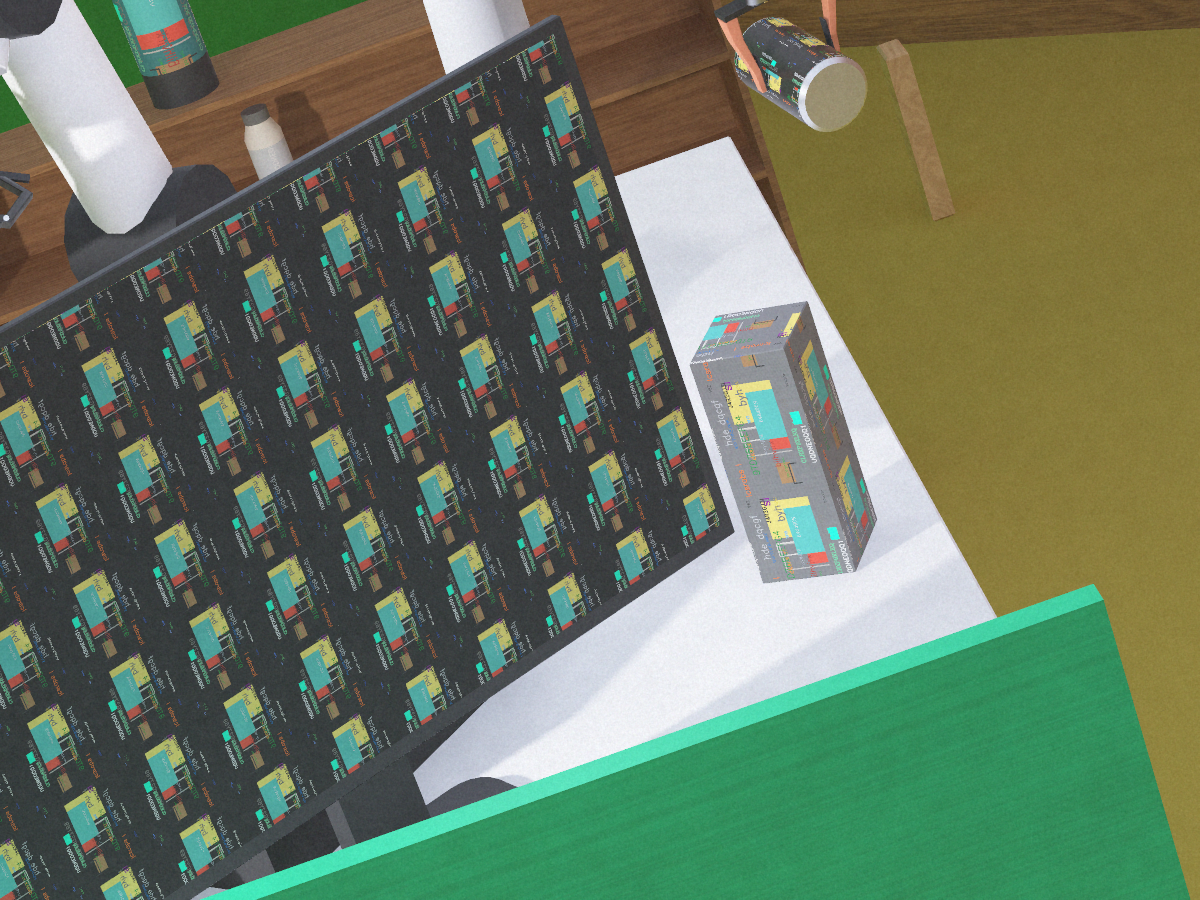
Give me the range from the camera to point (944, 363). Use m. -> 4.37 m
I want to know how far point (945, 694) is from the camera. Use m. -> 1.86 m
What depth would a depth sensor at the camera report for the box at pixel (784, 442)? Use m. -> 2.43 m
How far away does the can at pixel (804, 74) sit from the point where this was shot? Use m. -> 2.91 m
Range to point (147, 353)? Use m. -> 2.06 m
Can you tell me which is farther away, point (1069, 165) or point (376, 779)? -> point (1069, 165)
